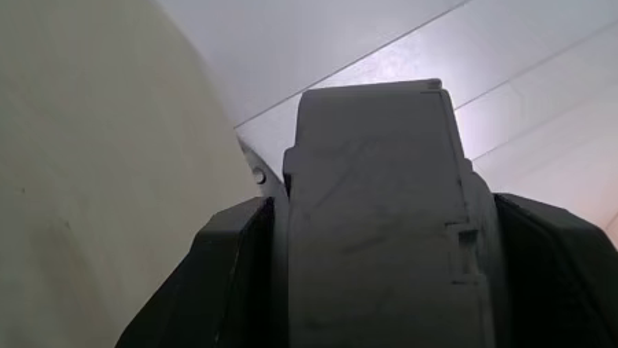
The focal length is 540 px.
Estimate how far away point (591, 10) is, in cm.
90.9
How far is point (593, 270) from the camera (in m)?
0.069
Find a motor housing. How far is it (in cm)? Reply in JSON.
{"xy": [375, 289], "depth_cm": 7.7}
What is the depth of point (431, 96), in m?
0.104
